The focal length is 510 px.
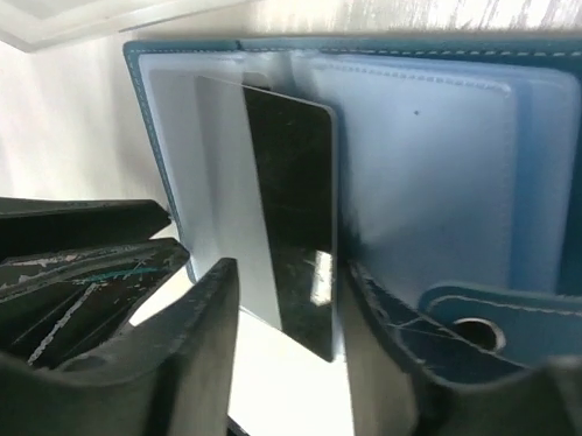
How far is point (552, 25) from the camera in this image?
0.302 ft

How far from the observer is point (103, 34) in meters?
0.144

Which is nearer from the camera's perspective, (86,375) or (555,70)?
(86,375)

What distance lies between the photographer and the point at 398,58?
0.357ft

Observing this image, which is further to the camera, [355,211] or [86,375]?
[355,211]

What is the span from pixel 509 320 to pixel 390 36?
0.221 feet

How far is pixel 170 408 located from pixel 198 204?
114 mm

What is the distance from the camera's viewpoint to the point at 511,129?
3.70 inches

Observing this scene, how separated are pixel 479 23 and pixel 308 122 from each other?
0.044 meters

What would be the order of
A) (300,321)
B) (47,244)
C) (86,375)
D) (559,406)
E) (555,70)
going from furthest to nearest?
(47,244), (300,321), (555,70), (86,375), (559,406)

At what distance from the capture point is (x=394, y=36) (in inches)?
4.47

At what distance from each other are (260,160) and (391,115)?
1.78 inches

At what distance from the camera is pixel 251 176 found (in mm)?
149

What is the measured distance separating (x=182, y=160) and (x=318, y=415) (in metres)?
0.115

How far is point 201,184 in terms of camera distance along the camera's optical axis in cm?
17.3

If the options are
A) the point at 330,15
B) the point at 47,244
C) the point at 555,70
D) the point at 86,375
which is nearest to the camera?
the point at 86,375

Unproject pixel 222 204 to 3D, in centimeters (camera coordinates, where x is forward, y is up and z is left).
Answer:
(16.7, 0.5, 2.3)

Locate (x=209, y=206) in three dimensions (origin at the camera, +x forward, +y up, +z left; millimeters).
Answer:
(175, 4, 28)

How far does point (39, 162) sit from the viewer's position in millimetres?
292

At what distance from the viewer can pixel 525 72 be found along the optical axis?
8.9cm

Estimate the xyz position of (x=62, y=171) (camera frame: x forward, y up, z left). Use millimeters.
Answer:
(273, 25, 124)

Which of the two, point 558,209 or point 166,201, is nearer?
point 558,209
